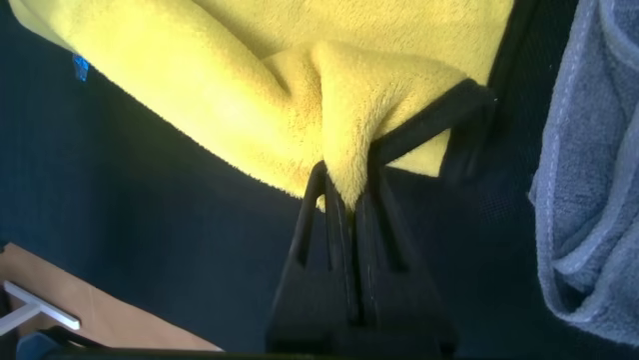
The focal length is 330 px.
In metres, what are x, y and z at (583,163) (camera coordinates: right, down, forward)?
(0.111, -0.008, 0.134)

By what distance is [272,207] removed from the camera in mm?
221

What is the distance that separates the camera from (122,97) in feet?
0.779

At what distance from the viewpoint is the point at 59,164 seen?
0.938 ft

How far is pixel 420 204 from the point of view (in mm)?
185

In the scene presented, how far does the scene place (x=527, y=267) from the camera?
17.5 centimetres

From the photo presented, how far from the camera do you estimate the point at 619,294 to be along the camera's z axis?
123 mm

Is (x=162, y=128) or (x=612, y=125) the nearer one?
(x=612, y=125)

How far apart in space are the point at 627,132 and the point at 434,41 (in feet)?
0.264

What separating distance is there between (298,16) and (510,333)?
0.214 meters

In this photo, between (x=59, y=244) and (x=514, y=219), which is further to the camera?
(x=59, y=244)

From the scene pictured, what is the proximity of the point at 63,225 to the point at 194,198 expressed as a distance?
0.174 m

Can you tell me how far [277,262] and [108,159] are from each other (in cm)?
16.3

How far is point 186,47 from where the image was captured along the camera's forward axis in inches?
5.83

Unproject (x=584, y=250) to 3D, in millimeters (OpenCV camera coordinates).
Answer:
(103, 26, 123)

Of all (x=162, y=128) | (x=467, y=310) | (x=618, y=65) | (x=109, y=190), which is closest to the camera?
(x=618, y=65)

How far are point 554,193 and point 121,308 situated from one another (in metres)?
1.783

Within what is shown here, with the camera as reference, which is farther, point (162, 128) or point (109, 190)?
point (109, 190)

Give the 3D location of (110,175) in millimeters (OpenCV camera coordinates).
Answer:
(-172, -7, 267)

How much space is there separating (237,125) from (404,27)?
89 mm

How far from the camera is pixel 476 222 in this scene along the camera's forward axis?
0.582ft

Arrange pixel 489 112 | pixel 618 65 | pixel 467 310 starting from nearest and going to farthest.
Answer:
pixel 618 65 < pixel 489 112 < pixel 467 310

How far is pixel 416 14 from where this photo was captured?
14.7cm
